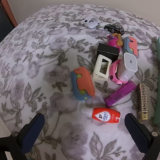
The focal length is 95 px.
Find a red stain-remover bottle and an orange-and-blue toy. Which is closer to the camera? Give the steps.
Red stain-remover bottle: at (100, 115), depth ≈ 16.3 cm
Orange-and-blue toy: at (83, 84), depth ≈ 18.9 cm
Depths: 16.3 < 18.9
Closer to the camera: red stain-remover bottle
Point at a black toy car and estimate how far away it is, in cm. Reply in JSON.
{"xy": [114, 28], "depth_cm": 25.6}
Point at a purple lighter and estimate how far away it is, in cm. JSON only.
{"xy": [120, 93], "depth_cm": 18.5}
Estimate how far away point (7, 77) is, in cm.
24.9
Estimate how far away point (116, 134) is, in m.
0.163
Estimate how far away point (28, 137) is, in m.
0.066
